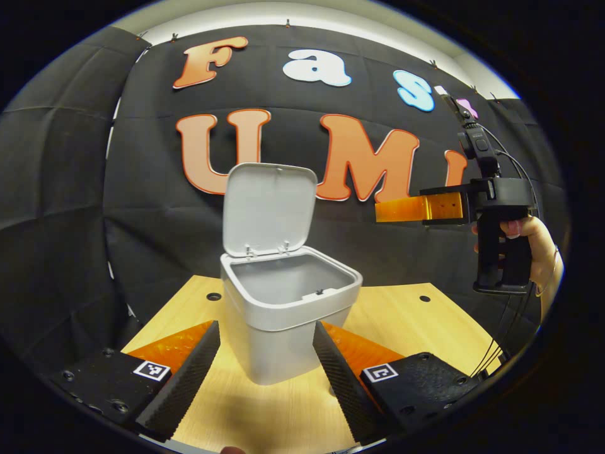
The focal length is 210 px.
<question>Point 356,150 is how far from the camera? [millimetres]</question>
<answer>about 587 millimetres</answer>
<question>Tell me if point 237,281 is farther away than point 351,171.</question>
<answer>no</answer>
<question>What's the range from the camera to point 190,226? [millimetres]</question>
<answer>about 639 millimetres</answer>
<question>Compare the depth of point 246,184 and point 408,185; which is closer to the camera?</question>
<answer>point 246,184</answer>
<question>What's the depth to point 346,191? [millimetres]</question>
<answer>about 628 millimetres</answer>
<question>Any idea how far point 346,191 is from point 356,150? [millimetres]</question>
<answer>about 155 millimetres</answer>
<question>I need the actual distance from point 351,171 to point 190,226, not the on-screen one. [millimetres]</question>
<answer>about 591 millimetres</answer>
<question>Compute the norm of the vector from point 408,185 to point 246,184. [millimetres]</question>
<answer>about 576 millimetres</answer>
